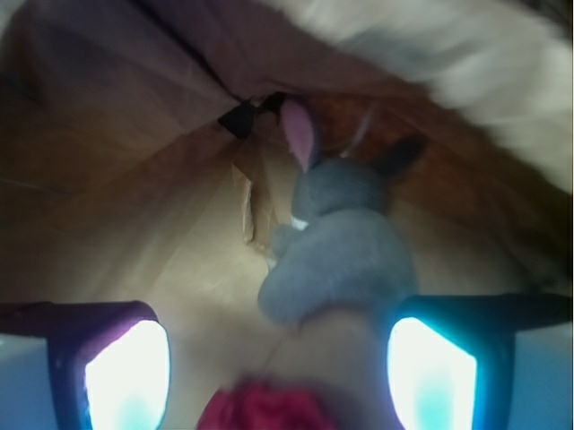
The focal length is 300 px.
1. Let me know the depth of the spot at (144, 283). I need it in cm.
14.4 cm.
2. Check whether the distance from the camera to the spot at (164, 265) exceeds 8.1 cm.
Yes.
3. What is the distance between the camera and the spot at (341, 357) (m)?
Approximately 0.126 m.
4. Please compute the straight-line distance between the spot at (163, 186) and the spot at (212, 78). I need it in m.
Around 0.084 m.
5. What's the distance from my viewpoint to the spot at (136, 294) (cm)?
About 14.3 cm from the camera.
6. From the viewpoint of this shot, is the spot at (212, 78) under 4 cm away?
No.
